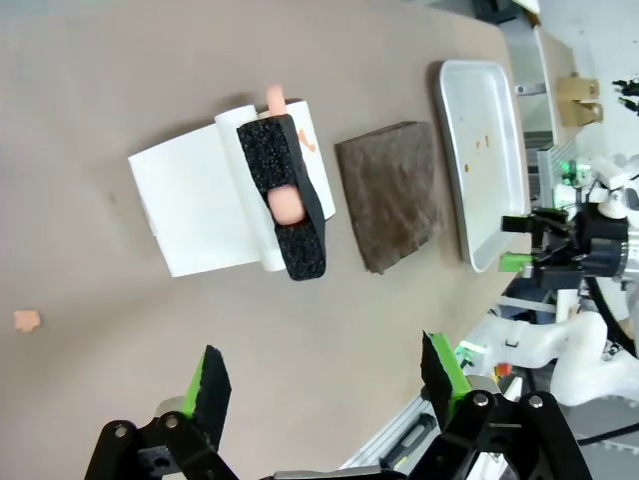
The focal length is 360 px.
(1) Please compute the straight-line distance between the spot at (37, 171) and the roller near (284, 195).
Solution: 191 mm
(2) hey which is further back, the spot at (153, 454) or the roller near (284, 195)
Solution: the roller near (284, 195)
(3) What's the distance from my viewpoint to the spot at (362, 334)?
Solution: 449 mm
